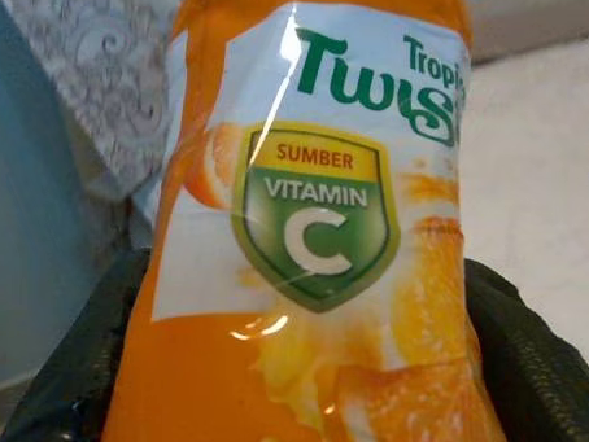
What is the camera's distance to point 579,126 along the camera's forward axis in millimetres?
687

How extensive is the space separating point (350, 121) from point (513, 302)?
0.036 m

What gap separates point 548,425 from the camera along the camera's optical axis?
64 millimetres

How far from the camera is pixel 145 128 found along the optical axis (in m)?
0.590

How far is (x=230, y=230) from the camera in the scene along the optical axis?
2.55 inches

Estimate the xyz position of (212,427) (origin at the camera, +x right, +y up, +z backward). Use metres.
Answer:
(-0.009, -0.023, -0.056)

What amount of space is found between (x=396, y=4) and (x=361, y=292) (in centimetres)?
4.3

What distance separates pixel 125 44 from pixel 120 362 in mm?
587

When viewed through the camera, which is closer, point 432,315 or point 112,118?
point 432,315

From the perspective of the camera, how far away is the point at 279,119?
0.069 m

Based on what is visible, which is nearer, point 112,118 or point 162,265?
point 162,265

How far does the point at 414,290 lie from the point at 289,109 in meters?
0.028

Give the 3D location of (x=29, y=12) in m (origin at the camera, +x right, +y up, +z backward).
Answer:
(-0.286, 0.226, -0.546)

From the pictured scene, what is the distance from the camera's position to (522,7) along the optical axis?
2.915 feet

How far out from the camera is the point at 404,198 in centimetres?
7.0

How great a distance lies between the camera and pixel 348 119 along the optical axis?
0.071 m

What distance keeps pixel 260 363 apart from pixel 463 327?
0.027m

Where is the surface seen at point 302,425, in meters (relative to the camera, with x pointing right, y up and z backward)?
(0.001, -0.023, -0.057)

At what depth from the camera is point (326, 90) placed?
71mm
